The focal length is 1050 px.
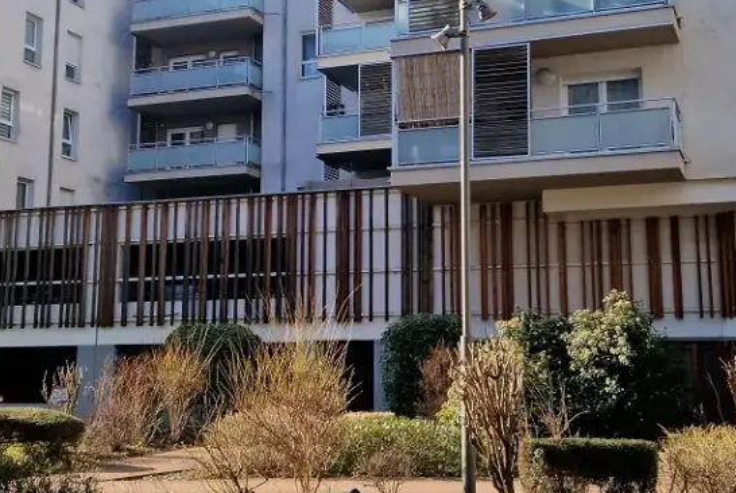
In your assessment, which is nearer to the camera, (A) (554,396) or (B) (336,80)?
(A) (554,396)

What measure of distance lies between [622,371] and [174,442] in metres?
8.94

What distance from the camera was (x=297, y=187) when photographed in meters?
35.3

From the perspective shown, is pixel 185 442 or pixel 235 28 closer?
pixel 185 442

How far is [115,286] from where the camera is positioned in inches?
1110

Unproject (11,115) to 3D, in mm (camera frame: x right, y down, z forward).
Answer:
(-11806, -4375, 34892)

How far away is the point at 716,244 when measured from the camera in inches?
888

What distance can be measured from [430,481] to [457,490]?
1.40 m

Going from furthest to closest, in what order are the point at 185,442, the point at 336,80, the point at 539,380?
1. the point at 336,80
2. the point at 185,442
3. the point at 539,380

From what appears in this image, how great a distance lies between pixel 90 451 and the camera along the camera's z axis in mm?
18051

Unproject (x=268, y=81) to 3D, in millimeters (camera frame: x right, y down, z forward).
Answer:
(-3409, -5706, 36067)

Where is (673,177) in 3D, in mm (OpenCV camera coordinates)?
(6281, -1434, 21483)

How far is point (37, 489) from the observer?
13.0m

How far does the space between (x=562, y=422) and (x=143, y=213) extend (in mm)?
17977

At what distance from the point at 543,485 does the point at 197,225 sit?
708 inches

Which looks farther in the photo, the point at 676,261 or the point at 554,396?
the point at 676,261

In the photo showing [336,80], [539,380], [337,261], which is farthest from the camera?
[336,80]

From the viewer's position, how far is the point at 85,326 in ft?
93.0

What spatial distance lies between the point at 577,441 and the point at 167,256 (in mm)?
18592

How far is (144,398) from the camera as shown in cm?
2039

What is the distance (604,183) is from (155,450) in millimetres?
10539

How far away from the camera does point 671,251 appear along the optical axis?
22.9 metres

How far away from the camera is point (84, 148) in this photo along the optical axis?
3755 cm
